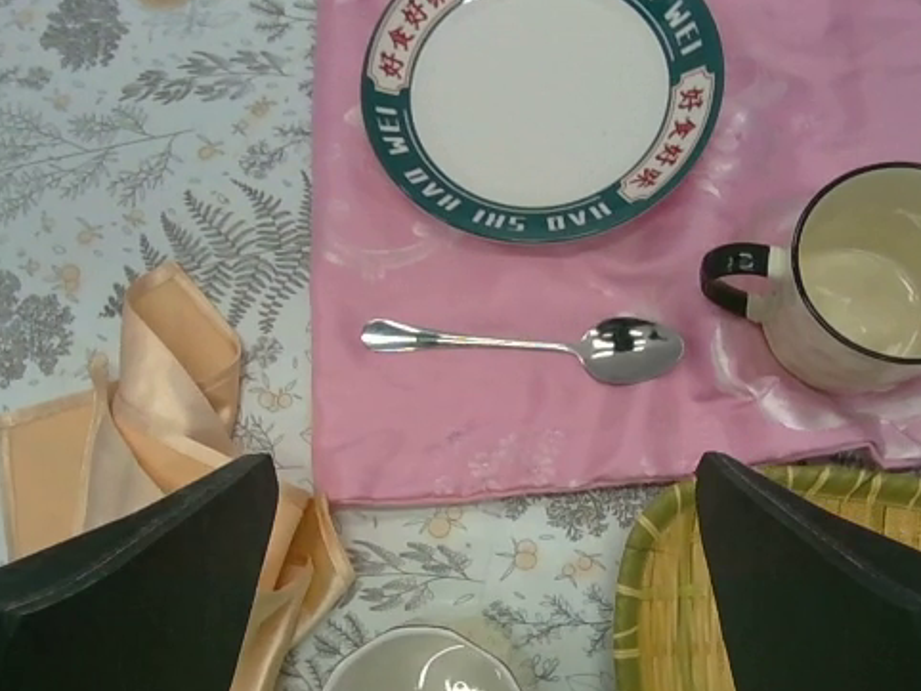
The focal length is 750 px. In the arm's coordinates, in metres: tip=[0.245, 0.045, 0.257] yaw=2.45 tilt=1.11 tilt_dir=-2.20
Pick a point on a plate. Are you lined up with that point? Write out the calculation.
Plate: at (541, 75)
Spot straight below the gripper: (541, 523)
Offset right in the image ≈ 0.004 m
Offset up in the image ≈ 0.252 m
Image right, in the arm's axes = (cos(yaw), sin(yaw)) = (cos(2.45), sin(2.45)) = (-0.770, 0.638)
Image up, in the arm's axes = (-sin(yaw), cos(yaw)) = (-0.638, -0.770)
Move = offset right × image right + offset up × image up = 0.004 × (-0.770, 0.638) + 0.252 × (-0.638, -0.770) = (-0.164, -0.191) m
New position = tip + move = (0.245, 0.045) + (-0.164, -0.191) = (0.081, -0.146) m
Distance to move = √((-0.164)² + (-0.191)²) = 0.252 m
Lined up (within 0.02 m)? 0.252 ≥ 0.02, so no
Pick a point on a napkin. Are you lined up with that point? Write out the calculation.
Napkin: at (92, 457)
Spot straight below the gripper: (541, 523)
Offset right in the image ≈ -0.230 m
Offset up in the image ≈ 0.032 m
Image right, in the arm's axes = (cos(yaw), sin(yaw)) = (cos(2.45), sin(2.45)) = (-0.770, 0.638)
Image up, in the arm's axes = (-sin(yaw), cos(yaw)) = (-0.638, -0.770)
Move = offset right × image right + offset up × image up = -0.230 × (-0.770, 0.638) + 0.032 × (-0.638, -0.770) = (0.157, -0.171) m
New position = tip + move = (0.245, 0.045) + (0.157, -0.171) = (0.402, -0.126) m
Distance to move = √(0.157² + (-0.171)²) = 0.232 m
Lined up (within 0.02 m)? 0.232 ≥ 0.02, so no
